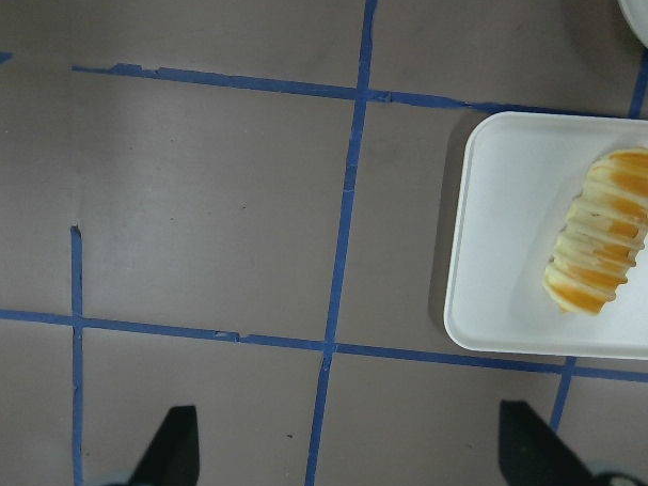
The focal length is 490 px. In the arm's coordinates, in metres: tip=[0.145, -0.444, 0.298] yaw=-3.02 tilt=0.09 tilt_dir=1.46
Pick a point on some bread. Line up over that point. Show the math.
Bread: at (599, 243)
Going straight down, the gripper lands at: (329, 238)
Error right in the picture ≈ 0.227 m
Error up in the picture ≈ 0.001 m
Picture right, in the arm's axes = (cos(yaw), sin(yaw)) = (cos(-3.02), sin(-3.02)) = (-0.993, -0.121)
Picture up, in the arm's axes = (-sin(yaw), cos(yaw)) = (0.121, -0.993)
Move = error right * picture right + error up * picture up = 0.227 * (-0.993, -0.121) + 0.001 * (0.121, -0.993) = (-0.225, -0.028) m
Target = tip + move = (0.145, -0.444) + (-0.225, -0.028) = (-0.080, -0.472) m
Distance to move = sqrt((-0.225)^2 + (-0.028)^2) = 0.227 m
Already lined up (within 0.02 m)? 0.227 >= 0.02, so no
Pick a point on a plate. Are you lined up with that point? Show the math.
Plate: at (527, 160)
Going straight down, the gripper lands at: (329, 238)
Error right in the picture ≈ 0.176 m
Error up in the picture ≈ 0.068 m
Picture right, in the arm's axes = (cos(yaw), sin(yaw)) = (cos(-3.02), sin(-3.02)) = (-0.993, -0.121)
Picture up, in the arm's axes = (-sin(yaw), cos(yaw)) = (0.121, -0.993)
Move = error right * picture right + error up * picture up = 0.176 * (-0.993, -0.121) + 0.068 * (0.121, -0.993) = (-0.167, -0.089) m
Target = tip + move = (0.145, -0.444) + (-0.167, -0.089) = (-0.022, -0.533) m
Distance to move = sqrt((-0.167)^2 + (-0.089)^2) = 0.189 m
Lined up (within 0.02 m)? 0.189 >= 0.02, so no
